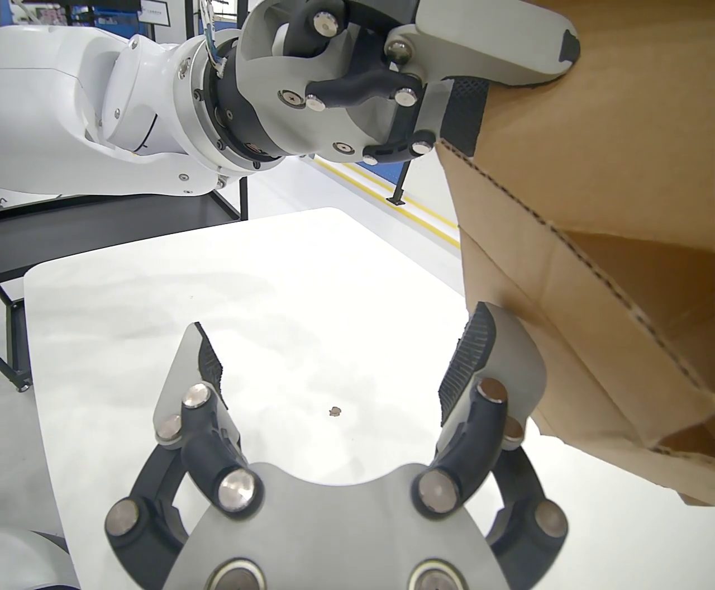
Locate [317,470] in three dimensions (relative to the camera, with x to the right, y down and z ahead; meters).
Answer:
(-0.031, 0.172, 0.258)

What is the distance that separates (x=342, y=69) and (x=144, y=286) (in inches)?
15.89

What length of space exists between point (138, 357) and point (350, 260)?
0.354m

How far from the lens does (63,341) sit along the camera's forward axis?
0.946ft

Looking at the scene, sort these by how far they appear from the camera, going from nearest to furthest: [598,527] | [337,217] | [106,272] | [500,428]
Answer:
[500,428] → [598,527] → [106,272] → [337,217]

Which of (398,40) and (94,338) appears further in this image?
(94,338)

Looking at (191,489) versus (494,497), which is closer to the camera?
(191,489)

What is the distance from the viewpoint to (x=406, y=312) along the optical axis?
1.478 ft

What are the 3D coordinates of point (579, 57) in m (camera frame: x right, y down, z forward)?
(0.061, -0.062, 0.063)

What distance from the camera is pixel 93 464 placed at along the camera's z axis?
219 mm

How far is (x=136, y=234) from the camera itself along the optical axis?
71.5 centimetres

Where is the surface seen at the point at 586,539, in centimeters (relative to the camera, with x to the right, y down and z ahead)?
(24.3, 25.3, 24.8)

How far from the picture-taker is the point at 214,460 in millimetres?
63

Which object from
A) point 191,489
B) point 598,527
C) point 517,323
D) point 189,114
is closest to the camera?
point 517,323

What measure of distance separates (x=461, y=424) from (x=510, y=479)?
25mm

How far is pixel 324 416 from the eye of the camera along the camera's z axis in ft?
0.979

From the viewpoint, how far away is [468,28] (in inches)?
2.69

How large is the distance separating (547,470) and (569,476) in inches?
1.13

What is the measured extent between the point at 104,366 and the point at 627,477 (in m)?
0.630

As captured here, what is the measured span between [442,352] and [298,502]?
376 mm

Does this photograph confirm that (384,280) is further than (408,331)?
Yes

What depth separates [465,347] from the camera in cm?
9.3

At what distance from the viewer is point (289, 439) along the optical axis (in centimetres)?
27.3
